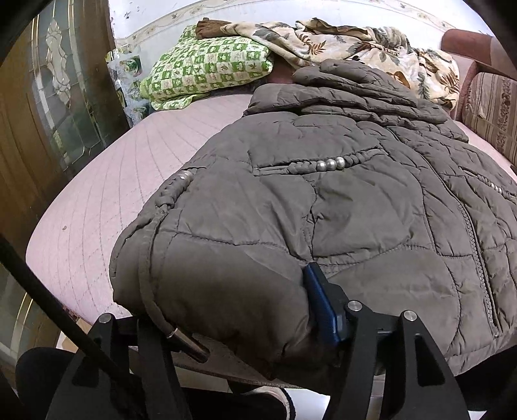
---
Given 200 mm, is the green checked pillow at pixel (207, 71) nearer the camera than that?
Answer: No
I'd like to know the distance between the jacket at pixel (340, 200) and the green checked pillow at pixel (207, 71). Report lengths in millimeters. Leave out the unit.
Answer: 656
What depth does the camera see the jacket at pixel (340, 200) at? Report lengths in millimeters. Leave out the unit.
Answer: 128
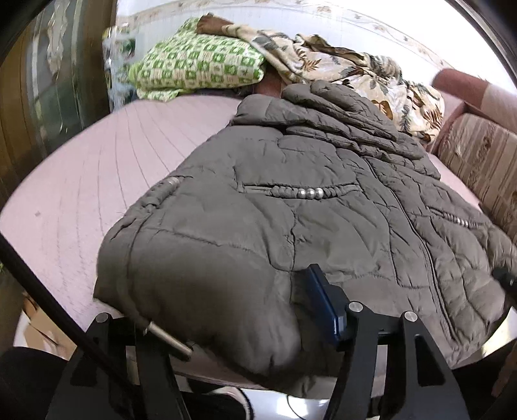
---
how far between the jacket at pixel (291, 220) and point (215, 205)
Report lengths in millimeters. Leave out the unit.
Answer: 60
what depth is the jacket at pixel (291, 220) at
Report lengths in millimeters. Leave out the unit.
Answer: 156
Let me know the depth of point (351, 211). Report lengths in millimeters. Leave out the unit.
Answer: 167
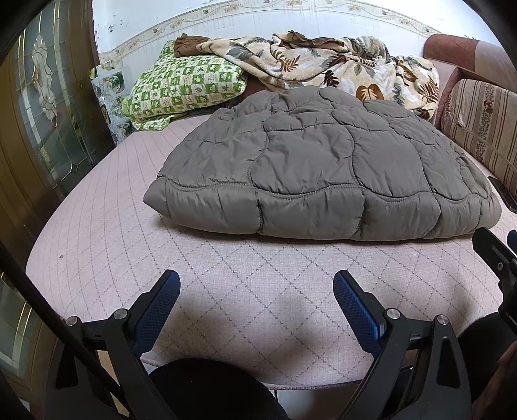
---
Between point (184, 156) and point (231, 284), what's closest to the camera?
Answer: point (231, 284)
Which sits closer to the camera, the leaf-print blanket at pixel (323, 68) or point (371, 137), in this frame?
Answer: point (371, 137)
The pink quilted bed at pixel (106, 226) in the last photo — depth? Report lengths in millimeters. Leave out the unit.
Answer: 271
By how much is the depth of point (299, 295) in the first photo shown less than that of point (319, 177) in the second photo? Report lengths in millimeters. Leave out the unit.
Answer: 124
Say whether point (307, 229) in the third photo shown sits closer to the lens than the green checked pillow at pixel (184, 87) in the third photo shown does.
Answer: Yes
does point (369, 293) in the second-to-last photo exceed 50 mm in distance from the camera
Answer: Yes
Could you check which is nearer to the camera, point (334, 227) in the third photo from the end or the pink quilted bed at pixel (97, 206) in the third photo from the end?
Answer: point (334, 227) in the third photo from the end
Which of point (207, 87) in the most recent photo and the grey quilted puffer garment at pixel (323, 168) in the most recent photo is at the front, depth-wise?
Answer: grey quilted puffer garment at pixel (323, 168) in the most recent photo
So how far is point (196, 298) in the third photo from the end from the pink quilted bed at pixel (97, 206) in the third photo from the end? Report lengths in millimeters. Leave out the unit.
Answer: 265
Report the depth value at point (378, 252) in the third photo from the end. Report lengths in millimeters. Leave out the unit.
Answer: 100
